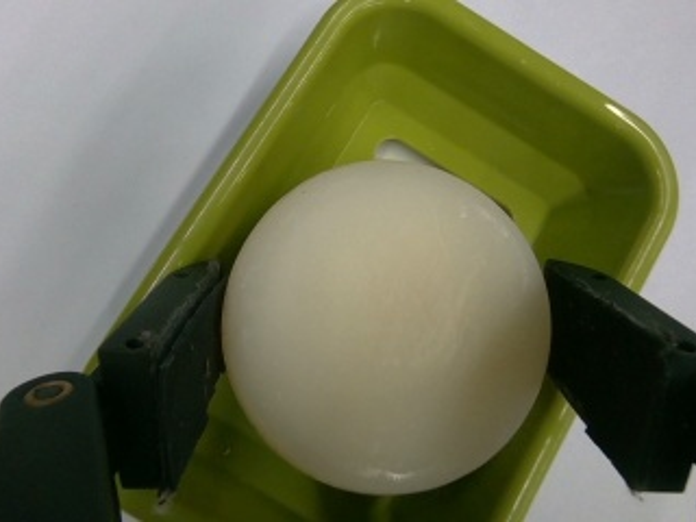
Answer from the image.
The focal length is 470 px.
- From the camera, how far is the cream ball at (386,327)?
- 76 mm
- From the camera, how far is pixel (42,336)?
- 125 mm
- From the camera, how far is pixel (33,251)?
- 127 mm
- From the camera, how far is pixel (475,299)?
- 77 mm
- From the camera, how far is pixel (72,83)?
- 133 mm
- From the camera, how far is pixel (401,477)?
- 75 mm
